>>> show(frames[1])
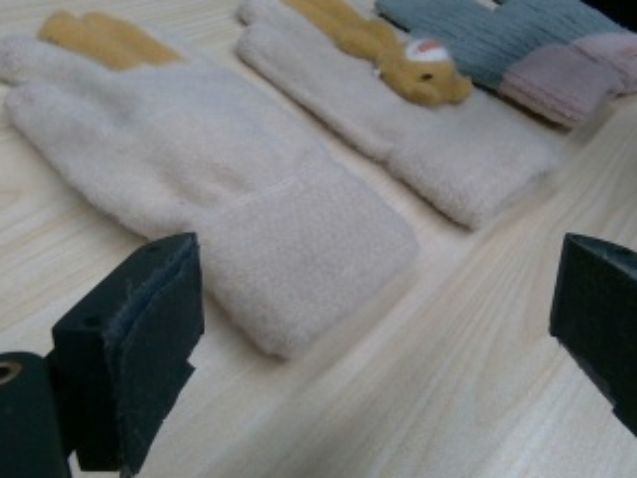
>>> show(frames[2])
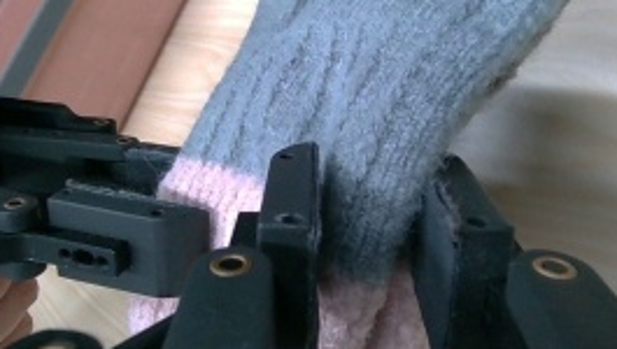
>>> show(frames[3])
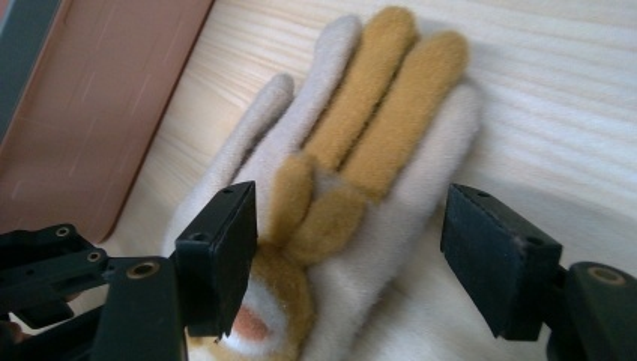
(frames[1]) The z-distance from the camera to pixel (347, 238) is 0.16 m.
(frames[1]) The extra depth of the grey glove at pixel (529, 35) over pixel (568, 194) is 0.08 m.
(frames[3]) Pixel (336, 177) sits 0.12 m from the camera.
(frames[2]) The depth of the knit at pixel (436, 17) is 0.10 m.
